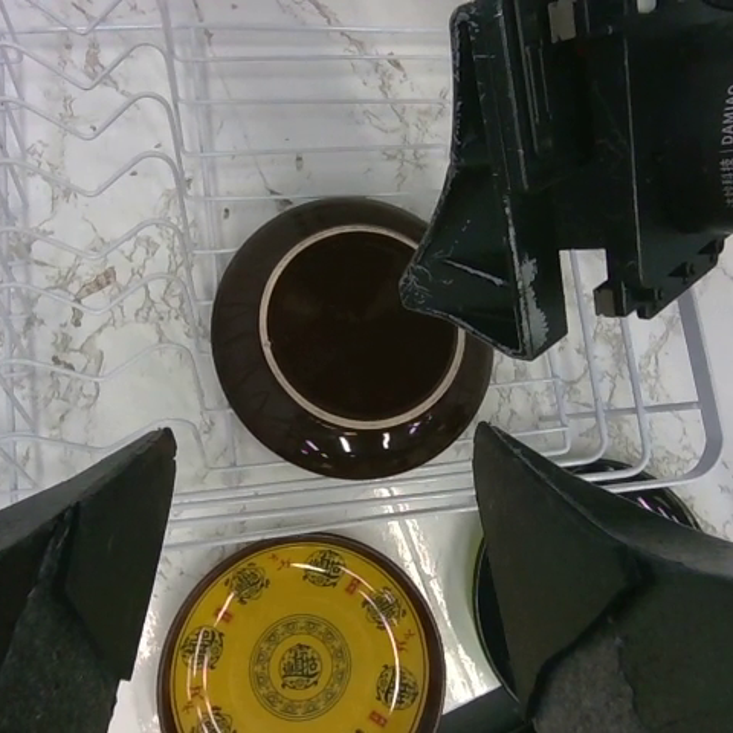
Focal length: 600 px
Input: If you stood in front of the camera looking at it, would the rack at (61, 167) be on your left?
Output: no
Input: If this photo were cropped to just its left half, would most of the rack at (61, 167) survive the crop?
Output: yes
